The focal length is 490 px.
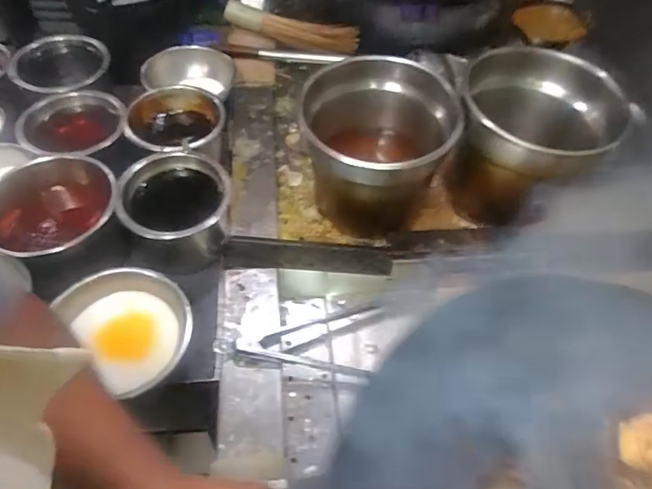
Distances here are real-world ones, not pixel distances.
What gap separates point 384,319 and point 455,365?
0.291 meters

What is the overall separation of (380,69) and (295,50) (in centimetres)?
37.9

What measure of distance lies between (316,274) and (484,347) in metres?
0.344

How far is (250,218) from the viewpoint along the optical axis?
79.2 centimetres

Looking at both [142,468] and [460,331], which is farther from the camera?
[460,331]

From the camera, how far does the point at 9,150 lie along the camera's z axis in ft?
2.514

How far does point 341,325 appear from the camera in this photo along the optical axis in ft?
2.410

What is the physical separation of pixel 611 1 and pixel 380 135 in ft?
2.051

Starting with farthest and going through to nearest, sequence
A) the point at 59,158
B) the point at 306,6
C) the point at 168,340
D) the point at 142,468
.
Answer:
1. the point at 306,6
2. the point at 59,158
3. the point at 168,340
4. the point at 142,468

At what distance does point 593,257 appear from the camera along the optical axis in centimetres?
91.0

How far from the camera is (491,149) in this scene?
2.273ft

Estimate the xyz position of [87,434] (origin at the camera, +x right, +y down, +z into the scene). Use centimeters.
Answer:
(-16.7, 13.1, 34.8)

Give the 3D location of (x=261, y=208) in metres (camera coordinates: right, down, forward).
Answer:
(-0.108, -0.063, 0.813)

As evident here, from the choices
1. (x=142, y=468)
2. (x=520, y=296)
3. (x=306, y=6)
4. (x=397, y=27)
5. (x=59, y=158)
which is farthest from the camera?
(x=306, y=6)

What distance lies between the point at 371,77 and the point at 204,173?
0.306 metres

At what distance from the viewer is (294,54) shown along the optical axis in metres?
1.032

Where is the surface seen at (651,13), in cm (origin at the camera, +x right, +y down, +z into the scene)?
(67.0, -47.7, 98.0)

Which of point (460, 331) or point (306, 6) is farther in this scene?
point (306, 6)

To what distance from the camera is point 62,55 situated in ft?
2.965

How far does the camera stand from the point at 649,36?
101.5 centimetres

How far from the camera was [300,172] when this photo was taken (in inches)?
36.23

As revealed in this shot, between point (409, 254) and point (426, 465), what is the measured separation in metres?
0.376
